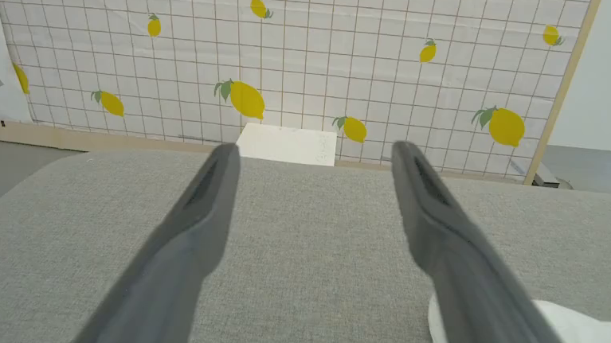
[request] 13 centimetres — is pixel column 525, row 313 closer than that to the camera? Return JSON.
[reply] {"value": true}
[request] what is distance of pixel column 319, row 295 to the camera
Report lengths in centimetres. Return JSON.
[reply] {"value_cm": 27.3}
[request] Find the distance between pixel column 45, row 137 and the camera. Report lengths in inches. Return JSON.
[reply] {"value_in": 41.3}
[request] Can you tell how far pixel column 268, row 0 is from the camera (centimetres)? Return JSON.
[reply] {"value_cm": 78.4}
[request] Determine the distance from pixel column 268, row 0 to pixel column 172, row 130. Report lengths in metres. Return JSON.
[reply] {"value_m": 0.420}
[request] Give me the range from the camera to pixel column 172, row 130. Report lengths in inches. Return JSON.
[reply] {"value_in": 39.1}
